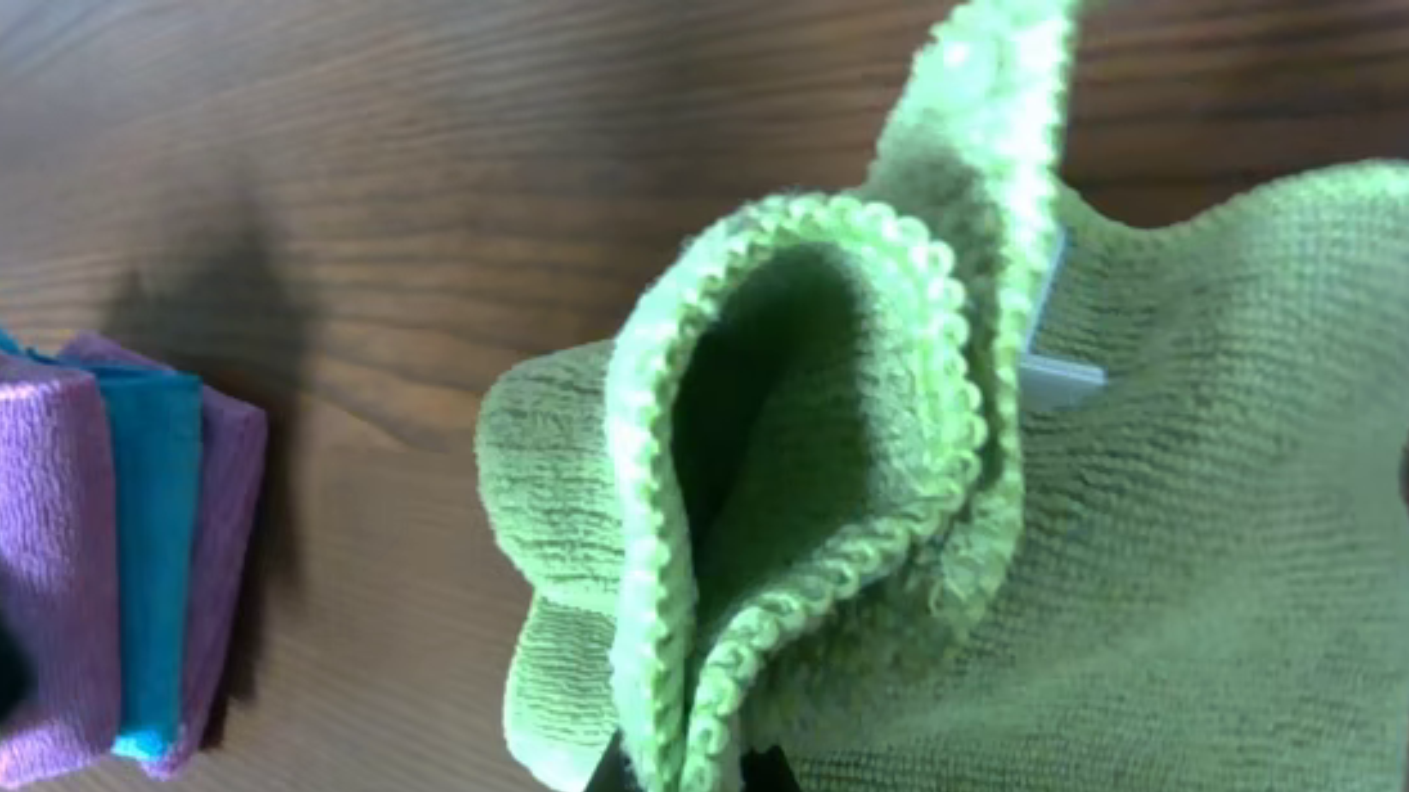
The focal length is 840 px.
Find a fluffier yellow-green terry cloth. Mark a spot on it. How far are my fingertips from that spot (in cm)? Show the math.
Where the fingertips would meet: at (687, 765), depth ≈ 9.5 cm
Fluffier yellow-green terry cloth: at (1052, 618), depth ≈ 13.8 cm
Forward = object depth − fingertip depth = 13.8 − 9.5 = 4.3 cm
Right of the fingertips ≈ 6.1 cm
Down from the fingertips ≈ -0.8 cm
Distance = √(forward² + right² + down²) = √(4.3² + 6.1² + (-0.8)²) = 7.5 cm
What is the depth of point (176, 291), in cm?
34.7
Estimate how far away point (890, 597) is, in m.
0.10
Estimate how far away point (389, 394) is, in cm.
26.6
